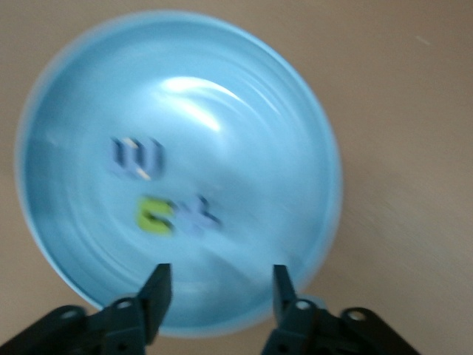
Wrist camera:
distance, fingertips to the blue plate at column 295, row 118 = 10.9 cm
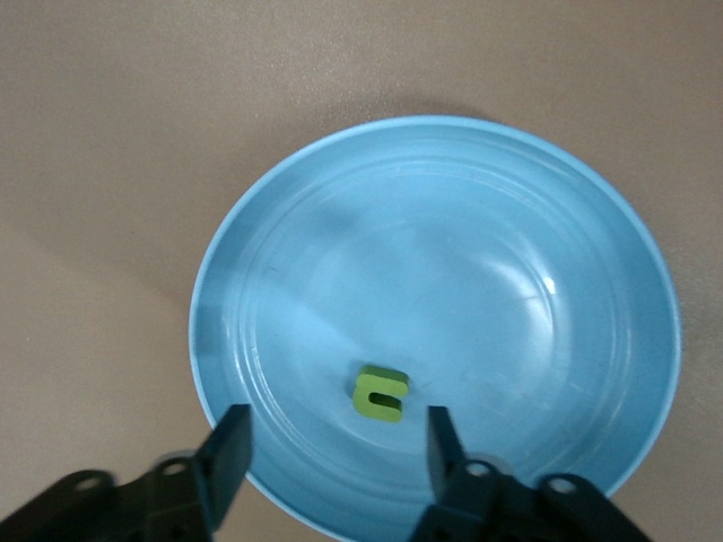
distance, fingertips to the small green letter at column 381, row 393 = 4.3 cm
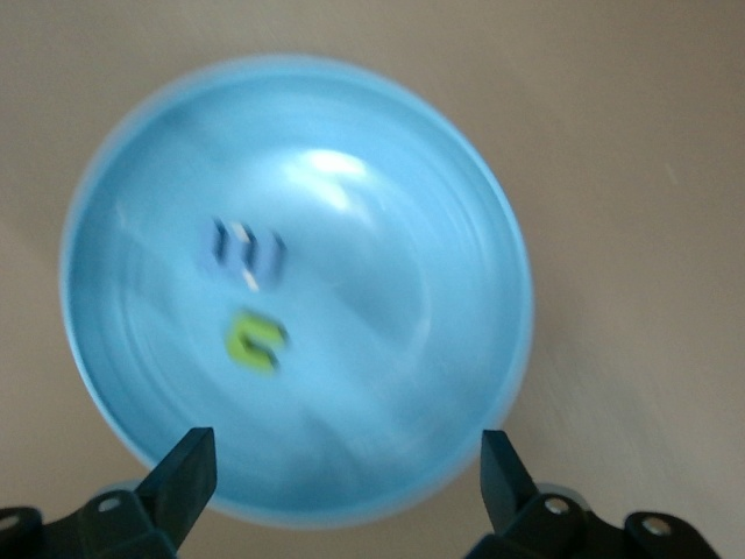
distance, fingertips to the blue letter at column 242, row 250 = 10.1 cm
